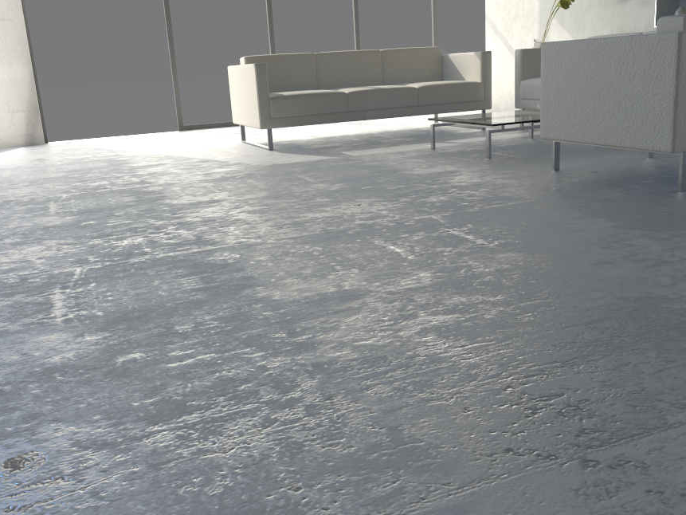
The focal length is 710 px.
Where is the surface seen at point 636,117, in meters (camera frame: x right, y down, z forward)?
(1.15, -0.55, 2.75)

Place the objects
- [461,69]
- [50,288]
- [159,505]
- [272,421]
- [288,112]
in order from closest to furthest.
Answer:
[159,505] < [272,421] < [50,288] < [288,112] < [461,69]

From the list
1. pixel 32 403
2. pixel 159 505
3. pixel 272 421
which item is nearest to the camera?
pixel 159 505

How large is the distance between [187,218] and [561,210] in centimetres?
141

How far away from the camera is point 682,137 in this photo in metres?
2.61

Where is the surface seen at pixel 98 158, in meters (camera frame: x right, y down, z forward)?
(-1.76, -0.71, 5.10)

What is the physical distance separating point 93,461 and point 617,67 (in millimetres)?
2521

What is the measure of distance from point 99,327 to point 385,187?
1803mm

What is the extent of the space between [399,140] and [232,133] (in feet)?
6.70

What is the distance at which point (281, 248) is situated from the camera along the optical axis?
7.27 feet

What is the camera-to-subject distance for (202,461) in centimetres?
102

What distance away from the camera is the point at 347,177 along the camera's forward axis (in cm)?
355

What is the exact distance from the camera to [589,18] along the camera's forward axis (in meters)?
5.68

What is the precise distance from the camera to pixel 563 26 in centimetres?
598

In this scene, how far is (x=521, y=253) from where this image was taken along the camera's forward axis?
1.99 metres

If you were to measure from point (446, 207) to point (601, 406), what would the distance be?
1.63 m

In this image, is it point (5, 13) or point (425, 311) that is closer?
point (425, 311)

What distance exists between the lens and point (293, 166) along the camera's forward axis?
407 cm

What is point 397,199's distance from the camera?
289 cm

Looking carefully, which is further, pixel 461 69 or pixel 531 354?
pixel 461 69

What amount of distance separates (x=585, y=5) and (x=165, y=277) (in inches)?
194

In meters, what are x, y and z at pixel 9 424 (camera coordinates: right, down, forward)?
(-0.55, 0.27, 1.18)

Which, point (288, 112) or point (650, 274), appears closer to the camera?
point (650, 274)
